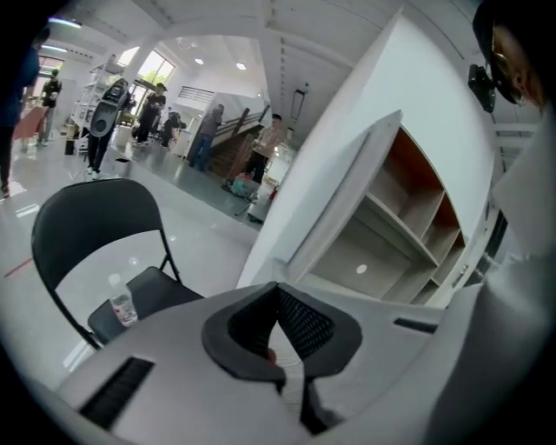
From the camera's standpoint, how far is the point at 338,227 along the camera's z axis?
0.995 feet

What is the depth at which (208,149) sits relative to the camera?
2.827 meters

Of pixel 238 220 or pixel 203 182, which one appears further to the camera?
pixel 203 182

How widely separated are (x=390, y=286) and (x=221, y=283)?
1.239 metres

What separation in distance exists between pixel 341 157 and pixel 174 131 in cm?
461.7

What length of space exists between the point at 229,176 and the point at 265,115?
2.208 m

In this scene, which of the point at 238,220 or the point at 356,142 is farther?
the point at 238,220

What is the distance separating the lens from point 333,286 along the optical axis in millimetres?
490

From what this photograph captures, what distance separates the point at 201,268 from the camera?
1.083 m

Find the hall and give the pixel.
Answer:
(156,122)

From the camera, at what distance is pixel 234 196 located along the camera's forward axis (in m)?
2.421

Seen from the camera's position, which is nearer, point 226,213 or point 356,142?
point 356,142

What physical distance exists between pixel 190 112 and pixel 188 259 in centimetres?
438.6

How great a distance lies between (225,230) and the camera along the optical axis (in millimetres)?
1651

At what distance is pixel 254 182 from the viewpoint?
2.482 m

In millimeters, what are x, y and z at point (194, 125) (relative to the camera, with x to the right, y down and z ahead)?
(-2390, -2789, 2980)

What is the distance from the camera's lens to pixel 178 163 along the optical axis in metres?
2.475

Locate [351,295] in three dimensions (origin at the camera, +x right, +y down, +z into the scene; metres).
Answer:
(0.336, 0.332, 0.489)
